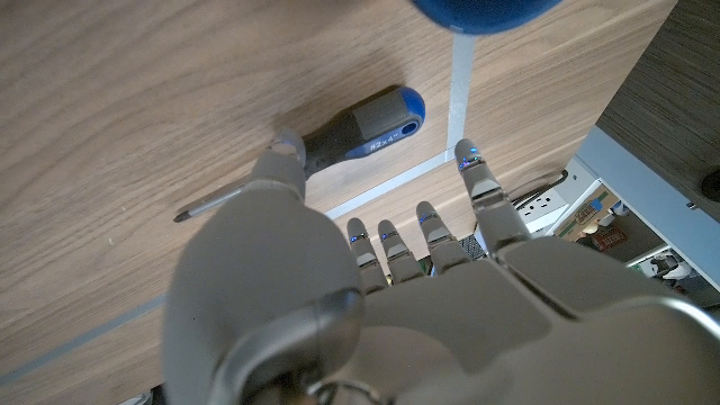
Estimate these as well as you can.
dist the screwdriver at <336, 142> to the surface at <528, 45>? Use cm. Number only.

17.7

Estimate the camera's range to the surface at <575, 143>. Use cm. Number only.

36.8

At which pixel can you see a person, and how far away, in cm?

Not in this picture.

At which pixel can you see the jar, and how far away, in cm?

Jar not found.

